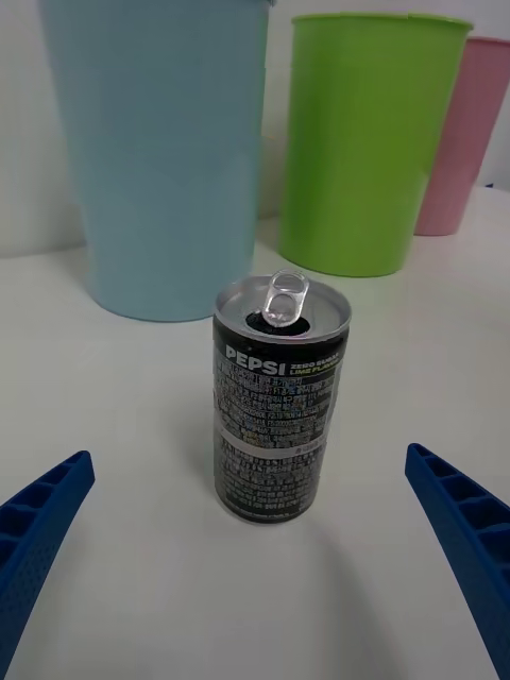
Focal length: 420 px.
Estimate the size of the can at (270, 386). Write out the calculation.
Physical size ≈ 11.3 cm
Edge pixels: (248, 520), (290, 272)
Apparent size = sqrt((290 - 248)^2 + (520 - 272)^2) = 252 px
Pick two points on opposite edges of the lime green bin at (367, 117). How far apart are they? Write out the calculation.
Physical size ≈ 14.1 cm
Edge pixels: (288, 139), (435, 148)
Apparent size = sqrt((435 - 288)^2 + (148 - 139)^2) = 147 px
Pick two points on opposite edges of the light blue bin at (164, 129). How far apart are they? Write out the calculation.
Physical size ≈ 13.6 cm
Edge pixels: (70, 160), (258, 160)
Apparent size = 258 - 70 = 188 px
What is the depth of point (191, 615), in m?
0.156
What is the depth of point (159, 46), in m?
0.237
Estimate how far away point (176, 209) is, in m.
0.294
